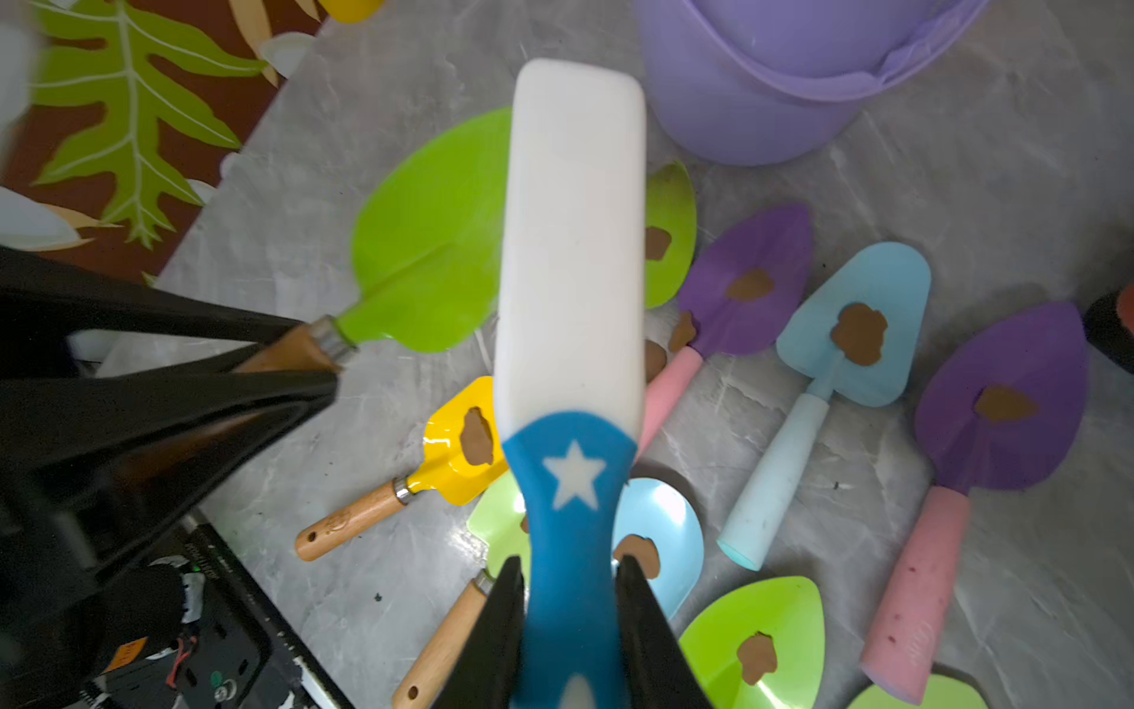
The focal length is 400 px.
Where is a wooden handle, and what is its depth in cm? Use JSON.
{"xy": [380, 506], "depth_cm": 29.2}
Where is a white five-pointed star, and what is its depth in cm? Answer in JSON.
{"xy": [573, 468], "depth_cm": 8.0}
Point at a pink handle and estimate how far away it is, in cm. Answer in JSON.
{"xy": [903, 636], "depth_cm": 19.5}
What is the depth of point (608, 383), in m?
0.088
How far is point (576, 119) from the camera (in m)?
0.100
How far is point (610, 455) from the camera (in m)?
0.083
